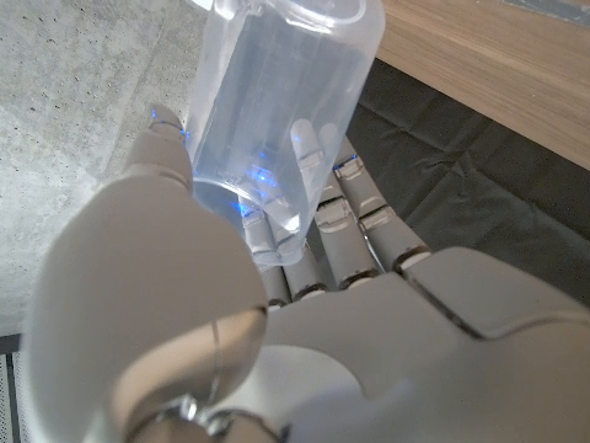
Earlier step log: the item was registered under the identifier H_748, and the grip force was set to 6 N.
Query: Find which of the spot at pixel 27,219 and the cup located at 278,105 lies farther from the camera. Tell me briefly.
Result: Probably the spot at pixel 27,219.
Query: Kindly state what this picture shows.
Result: The picture shows a mechanical hand at a see-through plastic vessel, viewed from near the wrist.
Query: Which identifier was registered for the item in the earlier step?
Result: The registered identifier was H_748.
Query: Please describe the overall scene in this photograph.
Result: A light grey robotic hand with jointed fingers is positioned around a clear, translucent container. Behind it are a speckled grey surface, a dark wrinkled cloth and a surface with a wood-grain finish. Small spots of blue light are visible near the fingers.
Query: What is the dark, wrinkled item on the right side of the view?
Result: It appears to be a piece of dark fabric.
